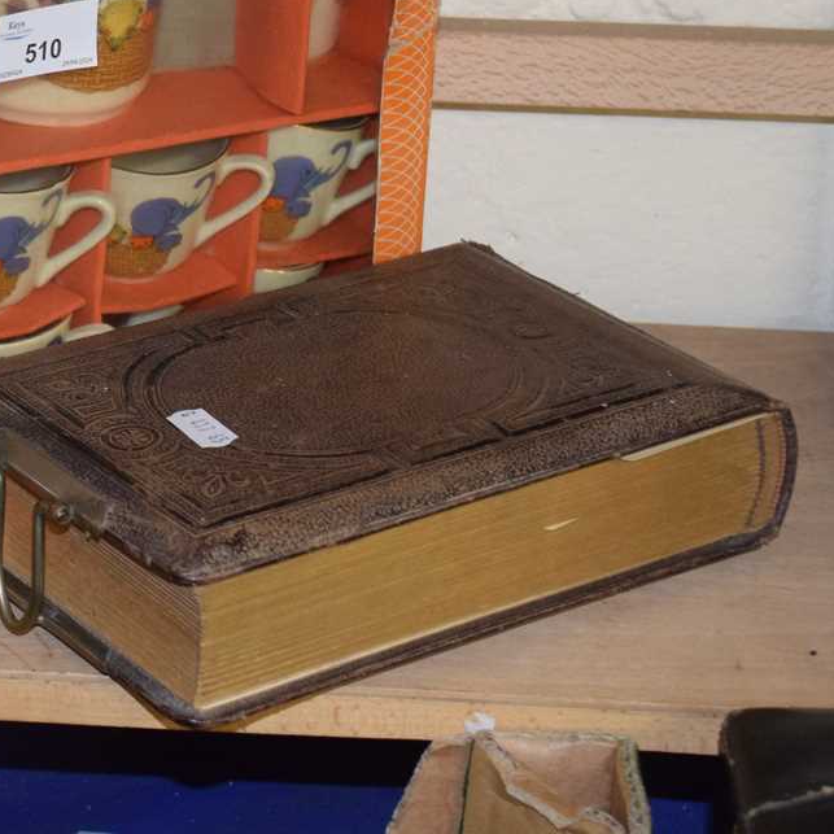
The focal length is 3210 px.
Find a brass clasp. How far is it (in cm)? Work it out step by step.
Position in the image: (46, 511)
Edge pixels: (29, 445), (30, 631)
Span in the image = √((30 − 29)² + (631 − 445)²) = 186 px
Physical span ≈ 7.1 cm
Depth = focal length × physical span ÷ span in the image = 3210 × 7.1 ÷ 186 = 122.5 cm
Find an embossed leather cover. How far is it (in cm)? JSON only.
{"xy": [348, 409], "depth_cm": 128.1}
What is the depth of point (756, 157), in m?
1.583
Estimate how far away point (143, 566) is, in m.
1.199
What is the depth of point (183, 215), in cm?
136.2
